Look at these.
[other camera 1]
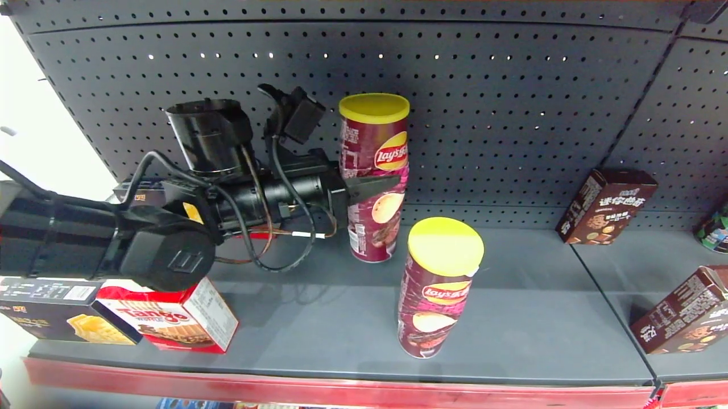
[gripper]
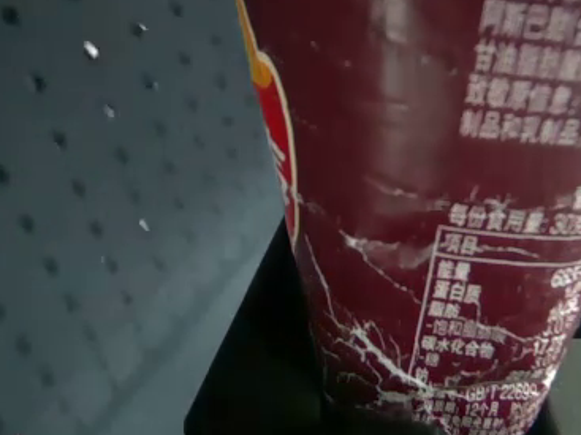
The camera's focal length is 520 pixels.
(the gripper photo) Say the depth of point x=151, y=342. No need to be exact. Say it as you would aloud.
thirty centimetres

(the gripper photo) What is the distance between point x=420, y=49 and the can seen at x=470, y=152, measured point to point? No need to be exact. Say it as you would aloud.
one centimetre

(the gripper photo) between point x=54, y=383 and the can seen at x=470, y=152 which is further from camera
point x=54, y=383

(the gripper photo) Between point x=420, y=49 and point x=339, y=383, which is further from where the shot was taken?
point x=339, y=383

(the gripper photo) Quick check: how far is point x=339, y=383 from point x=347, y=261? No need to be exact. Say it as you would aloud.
two centimetres

